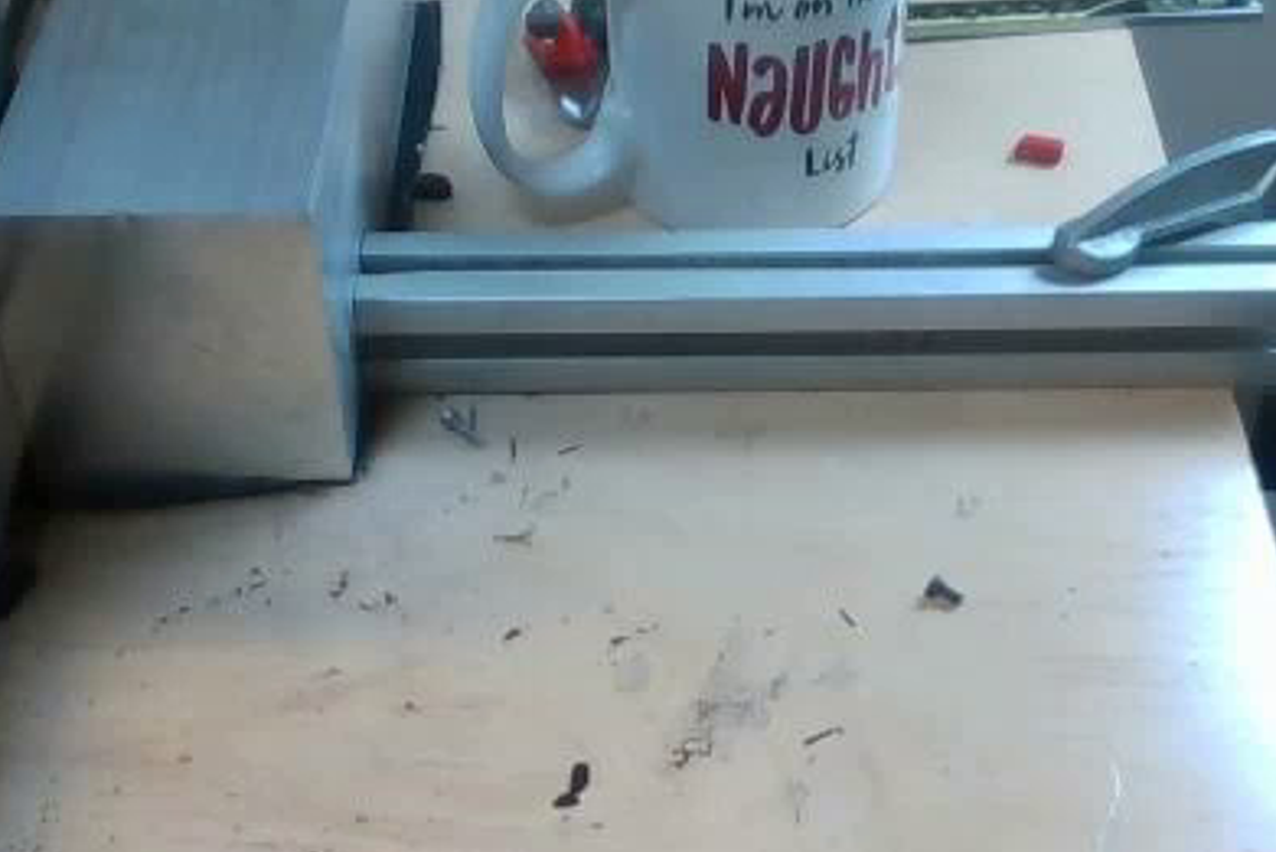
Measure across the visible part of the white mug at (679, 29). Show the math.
Actual size: about 11.2 cm
Edge pixels: (474, 29), (902, 29)
Apparent size = 902 - 474 = 428 px
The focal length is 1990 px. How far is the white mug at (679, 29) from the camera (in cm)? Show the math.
Depth = focal length * actual size / apparent size = 1990 * 11.2 / 428 = 52.1 cm
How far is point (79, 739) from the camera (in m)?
0.440
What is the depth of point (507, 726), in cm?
43.8
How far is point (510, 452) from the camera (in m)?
0.502
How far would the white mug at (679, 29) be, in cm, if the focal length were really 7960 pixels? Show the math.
Depth = focal length * actual size / apparent size = 7960 * 11.2 / 428 = 208.3 cm
